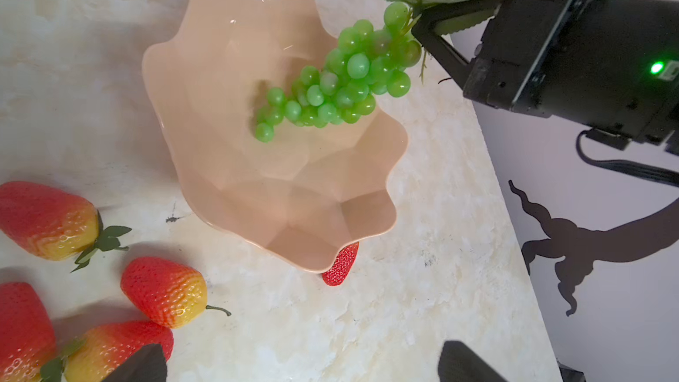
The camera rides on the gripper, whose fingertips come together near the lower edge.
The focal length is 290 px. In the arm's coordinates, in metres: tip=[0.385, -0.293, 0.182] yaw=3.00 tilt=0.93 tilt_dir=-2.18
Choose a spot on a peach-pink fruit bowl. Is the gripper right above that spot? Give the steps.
Peach-pink fruit bowl: pixel (284, 198)
Spot straight below the gripper: (190, 326)
Offset right in the image ≈ 0.075 m
Offset up in the image ≈ 0.108 m
Image right, in the arm's axes = (cos(yaw), sin(yaw)) = (cos(3.00), sin(3.00)) = (-0.990, 0.141)
Image up, in the arm's axes = (-sin(yaw), cos(yaw)) = (-0.141, -0.990)
Move = offset right · image right + offset up · image up = 0.075 · (-0.990, 0.141) + 0.108 · (-0.141, -0.990) = (-0.089, -0.096) m
New position = tip + move = (0.385, -0.293) + (-0.089, -0.096) = (0.296, -0.389) m
Length of the move = √((-0.089)² + (-0.096)²) = 0.131 m
Lined up (within 0.02 m)? 0.131 ≥ 0.02, so no
